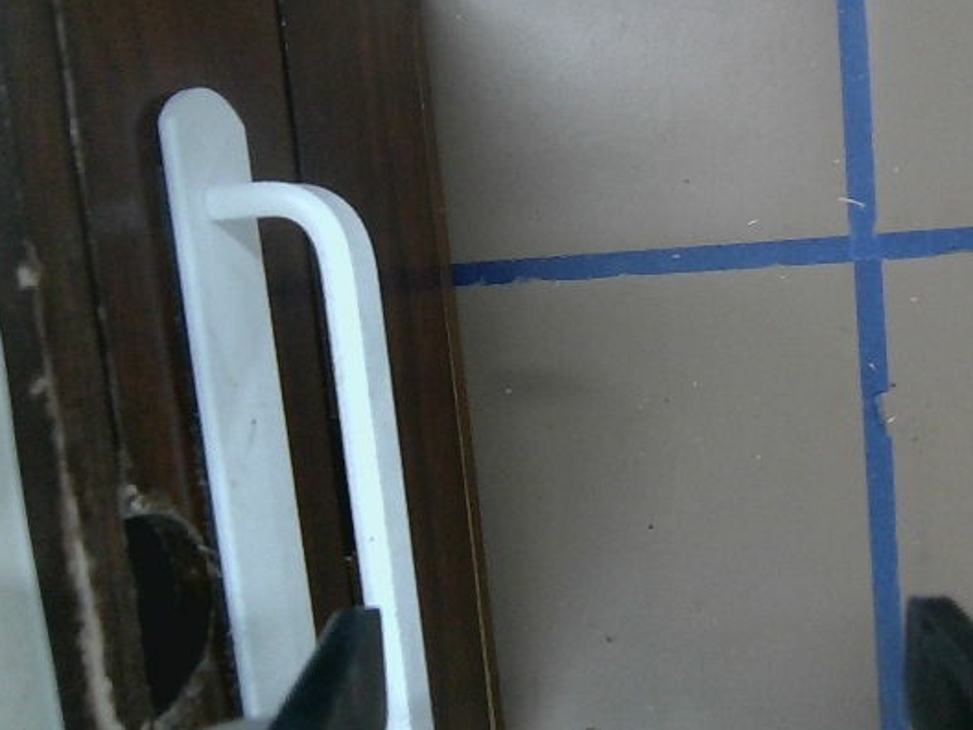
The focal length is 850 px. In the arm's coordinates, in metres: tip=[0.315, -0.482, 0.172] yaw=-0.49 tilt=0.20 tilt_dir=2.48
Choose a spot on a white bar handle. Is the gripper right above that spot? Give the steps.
White bar handle: at (216, 201)
Going straight down, the gripper lands at: (697, 429)
Offset right in the picture ≈ -0.091 m
Offset up in the picture ≈ 0.082 m
Picture right, in the arm's axes = (cos(yaw), sin(yaw)) = (cos(-0.49), sin(-0.49)) = (0.882, -0.471)
Picture up, in the arm's axes = (-sin(yaw), cos(yaw)) = (0.471, 0.882)
Move = offset right × picture right + offset up × picture up = -0.091 × (0.882, -0.471) + 0.082 × (0.471, 0.882) = (-0.042, 0.115) m
New position = tip + move = (0.315, -0.482) + (-0.042, 0.115) = (0.273, -0.367) m
Length of the move = √((-0.042)² + 0.115²) = 0.122 m
Lined up (within 0.02 m)? 0.122 ≥ 0.02, so no
